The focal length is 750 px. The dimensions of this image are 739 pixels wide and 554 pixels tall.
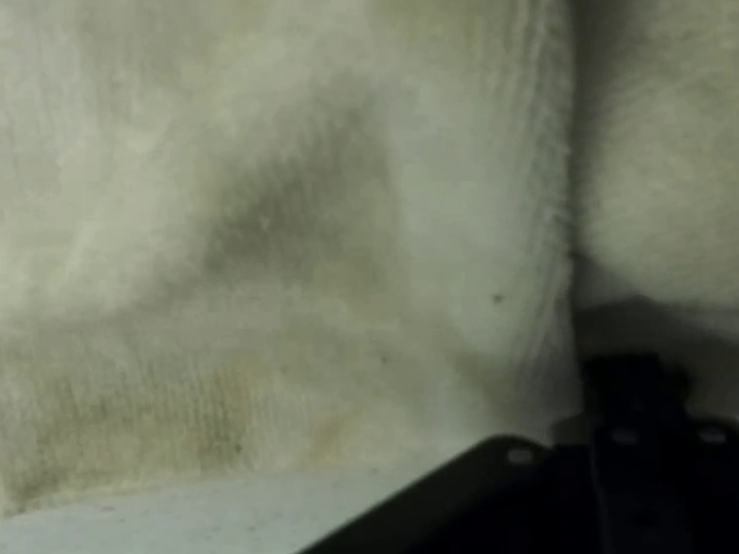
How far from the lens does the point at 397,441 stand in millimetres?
181

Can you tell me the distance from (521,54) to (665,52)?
0.022m

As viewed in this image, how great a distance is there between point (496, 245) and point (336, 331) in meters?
0.048

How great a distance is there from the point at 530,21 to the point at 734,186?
0.043 meters

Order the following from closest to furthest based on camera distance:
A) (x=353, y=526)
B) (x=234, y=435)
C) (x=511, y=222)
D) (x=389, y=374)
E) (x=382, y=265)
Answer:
(x=353, y=526) < (x=511, y=222) < (x=382, y=265) < (x=389, y=374) < (x=234, y=435)

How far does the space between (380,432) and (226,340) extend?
0.042 m

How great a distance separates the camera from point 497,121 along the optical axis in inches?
4.49

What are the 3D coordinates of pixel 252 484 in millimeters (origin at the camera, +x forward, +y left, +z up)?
(209, 31, -56)

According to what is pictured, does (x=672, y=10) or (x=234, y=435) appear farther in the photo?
(x=234, y=435)

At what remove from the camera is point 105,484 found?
20.6 cm

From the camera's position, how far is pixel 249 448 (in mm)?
193

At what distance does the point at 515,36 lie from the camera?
0.348ft

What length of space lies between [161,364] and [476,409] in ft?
0.238

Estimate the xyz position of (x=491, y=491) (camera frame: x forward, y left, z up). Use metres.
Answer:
(0.108, -0.018, -0.032)

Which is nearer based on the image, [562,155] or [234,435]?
[562,155]

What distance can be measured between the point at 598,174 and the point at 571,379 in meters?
0.047

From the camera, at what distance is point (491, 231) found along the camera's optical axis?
0.420 feet

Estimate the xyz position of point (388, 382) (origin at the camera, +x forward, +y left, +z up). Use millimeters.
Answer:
(169, -4, -24)

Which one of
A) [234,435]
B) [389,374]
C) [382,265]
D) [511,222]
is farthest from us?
[234,435]

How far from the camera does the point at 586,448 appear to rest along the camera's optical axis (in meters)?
0.128

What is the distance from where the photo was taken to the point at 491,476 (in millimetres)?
112

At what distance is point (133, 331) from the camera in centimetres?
17.0
